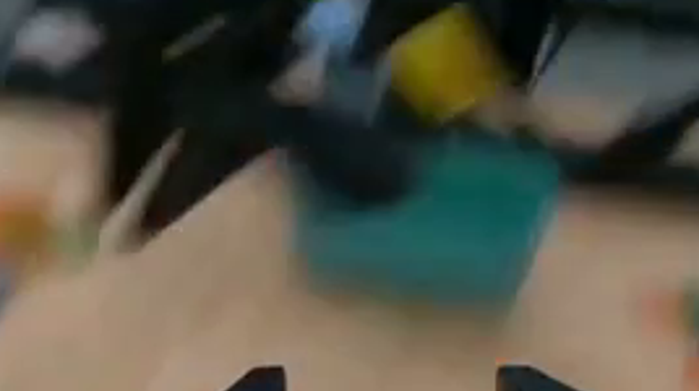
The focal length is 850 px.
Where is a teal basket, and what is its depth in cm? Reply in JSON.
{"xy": [402, 261], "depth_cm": 48.1}
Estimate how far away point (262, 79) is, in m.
0.308
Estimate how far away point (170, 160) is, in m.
0.329
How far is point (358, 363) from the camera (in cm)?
45.2
